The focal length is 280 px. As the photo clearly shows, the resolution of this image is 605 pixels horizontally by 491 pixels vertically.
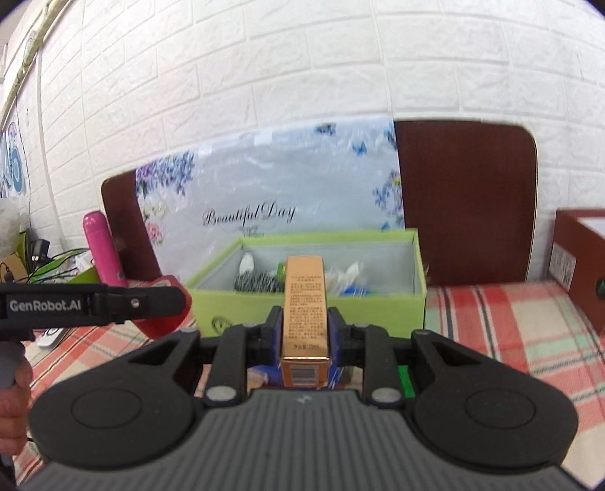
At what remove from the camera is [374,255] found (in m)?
0.39

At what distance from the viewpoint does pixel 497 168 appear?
30.3cm

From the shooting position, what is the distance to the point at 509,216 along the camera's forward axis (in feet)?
1.04

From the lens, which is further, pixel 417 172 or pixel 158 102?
pixel 158 102

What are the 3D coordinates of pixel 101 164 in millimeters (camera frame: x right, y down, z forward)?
(-485, -194, 530)

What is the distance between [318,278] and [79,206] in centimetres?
81.8

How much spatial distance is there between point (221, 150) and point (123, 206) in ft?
0.99

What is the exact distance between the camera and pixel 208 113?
41.5 centimetres

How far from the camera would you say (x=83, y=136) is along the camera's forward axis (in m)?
0.52

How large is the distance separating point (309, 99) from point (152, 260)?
1.477ft

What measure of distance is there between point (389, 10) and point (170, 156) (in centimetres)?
43.4

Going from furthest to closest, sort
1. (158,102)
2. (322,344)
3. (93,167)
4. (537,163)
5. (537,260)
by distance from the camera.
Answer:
(93,167) → (158,102) → (537,260) → (537,163) → (322,344)

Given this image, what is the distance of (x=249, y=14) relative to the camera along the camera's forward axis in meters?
0.33

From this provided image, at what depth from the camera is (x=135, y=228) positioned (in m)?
0.53

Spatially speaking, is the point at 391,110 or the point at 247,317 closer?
the point at 247,317

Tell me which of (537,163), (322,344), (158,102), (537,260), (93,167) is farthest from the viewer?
(93,167)

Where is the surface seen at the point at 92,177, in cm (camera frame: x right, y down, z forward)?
(-53.7, -17.1, 55.6)

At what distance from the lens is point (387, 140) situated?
1.107 ft

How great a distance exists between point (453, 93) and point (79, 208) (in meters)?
0.92

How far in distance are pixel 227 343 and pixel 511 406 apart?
80 millimetres

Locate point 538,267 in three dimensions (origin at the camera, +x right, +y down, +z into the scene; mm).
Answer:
(388, 38, 342)

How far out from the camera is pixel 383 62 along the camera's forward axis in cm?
31.7
